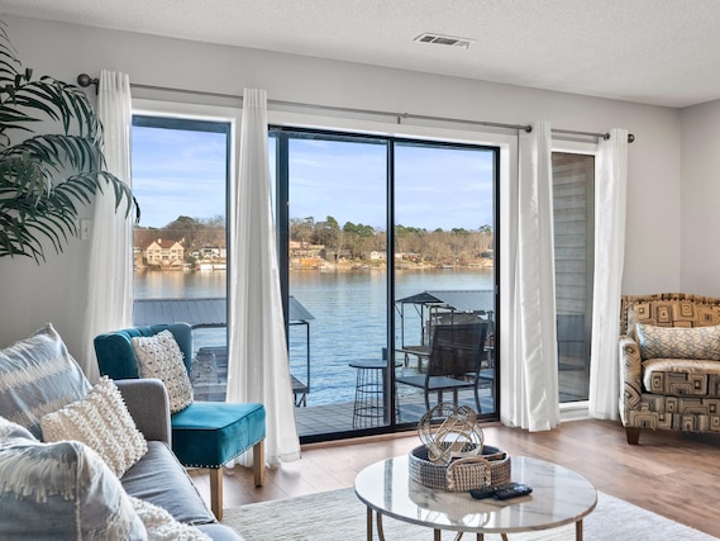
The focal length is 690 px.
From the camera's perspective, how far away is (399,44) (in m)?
4.11

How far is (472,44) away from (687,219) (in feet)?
9.14

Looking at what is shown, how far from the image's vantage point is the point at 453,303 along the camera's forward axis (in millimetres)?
4987

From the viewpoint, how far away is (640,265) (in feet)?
18.3

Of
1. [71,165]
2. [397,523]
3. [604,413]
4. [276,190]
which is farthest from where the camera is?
[604,413]

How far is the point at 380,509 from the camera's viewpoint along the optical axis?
224 centimetres

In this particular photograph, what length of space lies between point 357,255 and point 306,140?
2.75ft

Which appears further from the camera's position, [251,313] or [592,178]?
[592,178]

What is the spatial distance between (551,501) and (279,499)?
5.39ft

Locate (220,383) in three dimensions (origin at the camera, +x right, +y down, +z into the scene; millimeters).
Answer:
(-868, 703, 4297)

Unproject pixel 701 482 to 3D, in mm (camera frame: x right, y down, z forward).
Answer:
(1887, 1167, 3748)

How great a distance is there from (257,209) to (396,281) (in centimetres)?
120

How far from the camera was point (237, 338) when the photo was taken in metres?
4.05

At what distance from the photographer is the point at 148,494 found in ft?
7.19

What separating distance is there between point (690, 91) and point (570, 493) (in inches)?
157

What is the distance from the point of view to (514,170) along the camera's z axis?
5012 mm

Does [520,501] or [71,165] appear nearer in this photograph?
[520,501]

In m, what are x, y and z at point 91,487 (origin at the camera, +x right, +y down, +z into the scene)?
(-0.41, 0.33, 1.05)

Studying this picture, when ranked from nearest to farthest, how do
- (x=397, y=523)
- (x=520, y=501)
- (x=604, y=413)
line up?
(x=520, y=501) < (x=397, y=523) < (x=604, y=413)

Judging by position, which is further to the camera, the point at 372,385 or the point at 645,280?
the point at 645,280

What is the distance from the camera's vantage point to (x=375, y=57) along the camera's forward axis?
4378mm

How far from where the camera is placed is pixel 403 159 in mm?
4807

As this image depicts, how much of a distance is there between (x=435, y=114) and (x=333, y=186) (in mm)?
900
